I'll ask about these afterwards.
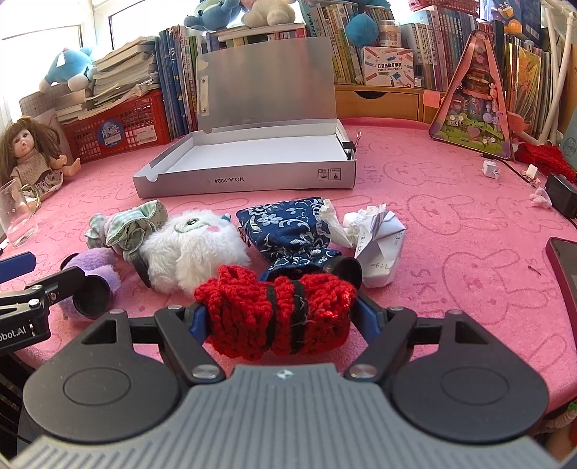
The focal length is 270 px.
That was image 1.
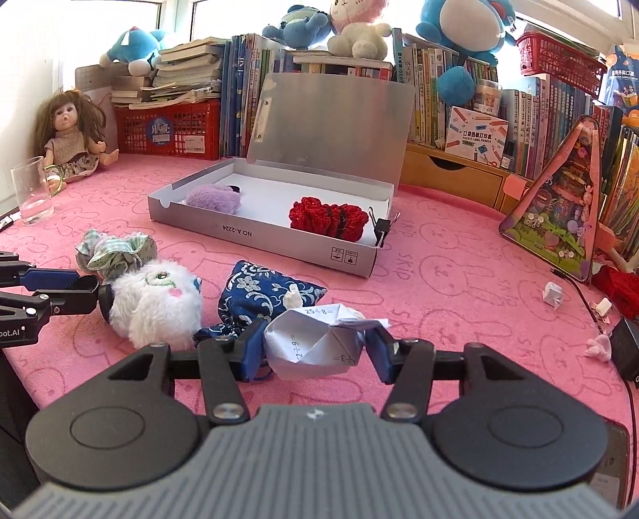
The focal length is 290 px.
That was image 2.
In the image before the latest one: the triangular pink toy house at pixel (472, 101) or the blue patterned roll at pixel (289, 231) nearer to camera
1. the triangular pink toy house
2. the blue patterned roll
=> 2.
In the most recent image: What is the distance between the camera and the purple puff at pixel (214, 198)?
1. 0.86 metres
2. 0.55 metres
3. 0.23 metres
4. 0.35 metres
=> 4.
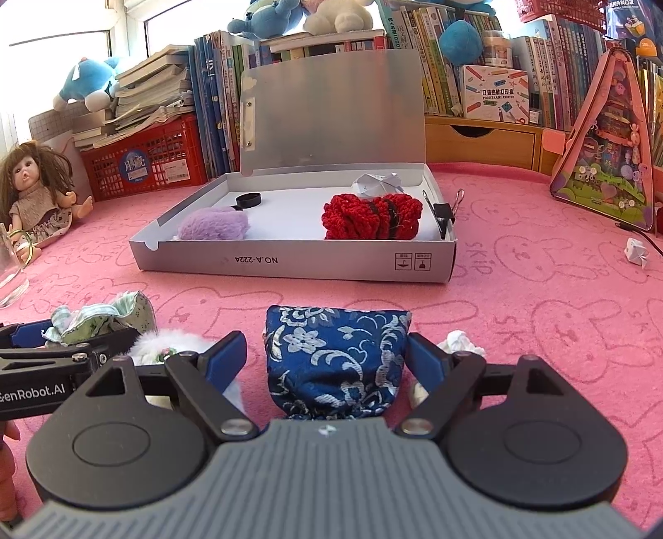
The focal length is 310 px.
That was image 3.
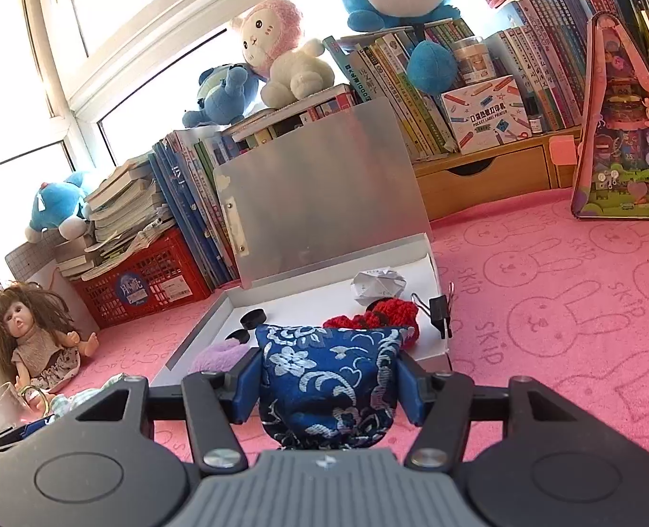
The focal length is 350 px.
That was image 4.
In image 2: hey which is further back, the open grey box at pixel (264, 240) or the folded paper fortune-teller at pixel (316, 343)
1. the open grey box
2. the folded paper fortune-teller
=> 1.
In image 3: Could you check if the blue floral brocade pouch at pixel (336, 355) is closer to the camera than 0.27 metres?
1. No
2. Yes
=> 2.
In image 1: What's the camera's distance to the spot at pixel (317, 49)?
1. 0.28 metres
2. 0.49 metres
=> 2.
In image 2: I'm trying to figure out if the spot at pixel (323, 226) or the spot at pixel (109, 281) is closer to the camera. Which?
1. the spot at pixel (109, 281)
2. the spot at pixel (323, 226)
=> 1.
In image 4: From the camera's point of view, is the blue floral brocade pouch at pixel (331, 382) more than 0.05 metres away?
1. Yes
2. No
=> 1.
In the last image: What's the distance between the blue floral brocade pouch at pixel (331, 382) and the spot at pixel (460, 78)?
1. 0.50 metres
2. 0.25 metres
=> 1.
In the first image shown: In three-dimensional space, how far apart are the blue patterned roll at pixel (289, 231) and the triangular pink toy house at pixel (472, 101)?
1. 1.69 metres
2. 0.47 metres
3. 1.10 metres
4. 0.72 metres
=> 2.
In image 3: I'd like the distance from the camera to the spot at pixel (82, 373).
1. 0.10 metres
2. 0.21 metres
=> 1.
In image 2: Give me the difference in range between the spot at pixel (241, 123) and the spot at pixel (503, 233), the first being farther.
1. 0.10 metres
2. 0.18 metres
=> 2.
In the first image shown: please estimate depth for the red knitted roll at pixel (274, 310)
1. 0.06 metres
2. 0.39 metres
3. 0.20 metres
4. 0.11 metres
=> 4.
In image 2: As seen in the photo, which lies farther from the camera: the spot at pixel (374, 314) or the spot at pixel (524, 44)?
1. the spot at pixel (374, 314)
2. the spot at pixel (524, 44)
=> 2.
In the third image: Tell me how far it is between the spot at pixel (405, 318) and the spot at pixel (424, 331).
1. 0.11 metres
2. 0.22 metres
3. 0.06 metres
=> 3.
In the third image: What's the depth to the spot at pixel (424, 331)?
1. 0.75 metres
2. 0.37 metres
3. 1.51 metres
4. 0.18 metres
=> 4.
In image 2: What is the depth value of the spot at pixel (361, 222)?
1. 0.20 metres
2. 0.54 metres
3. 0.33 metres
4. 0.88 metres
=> 3.
